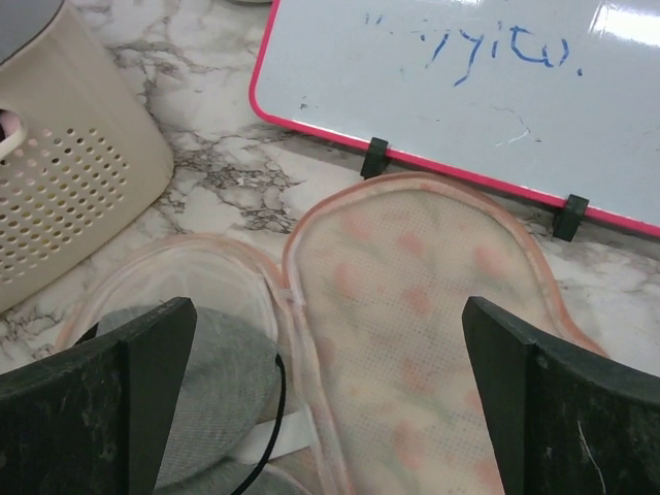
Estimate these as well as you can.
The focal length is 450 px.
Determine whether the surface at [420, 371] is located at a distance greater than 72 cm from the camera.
No.
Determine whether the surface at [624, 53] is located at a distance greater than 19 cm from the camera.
Yes.
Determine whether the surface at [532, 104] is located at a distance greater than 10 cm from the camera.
Yes.
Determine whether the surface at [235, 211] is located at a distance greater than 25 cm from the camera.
Yes.
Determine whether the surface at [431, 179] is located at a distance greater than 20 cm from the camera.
Yes.
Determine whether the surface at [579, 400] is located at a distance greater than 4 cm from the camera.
Yes.
